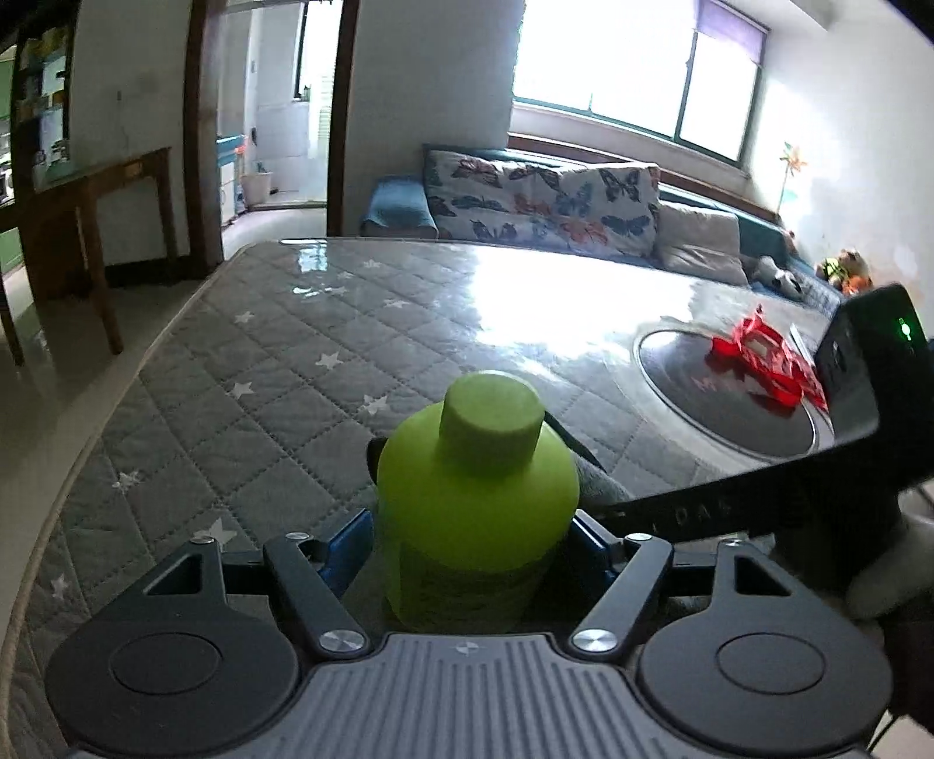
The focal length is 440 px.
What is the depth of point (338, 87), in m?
1.649
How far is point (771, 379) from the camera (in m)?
0.431
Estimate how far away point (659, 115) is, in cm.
291.9
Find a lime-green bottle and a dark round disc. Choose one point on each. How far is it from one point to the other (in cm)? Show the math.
Lime-green bottle: at (474, 480), depth ~ 10.8 cm
Dark round disc: at (724, 401), depth ~ 38.0 cm
Offset in the image plane ~ 25.1 cm
Depth offset = 38.0 - 10.8 = 27.2 cm
Distance = sqrt(offset in the image plane**2 + depth offset**2) = sqrt(25.1**2 + 27.2**2) = 37.0 cm
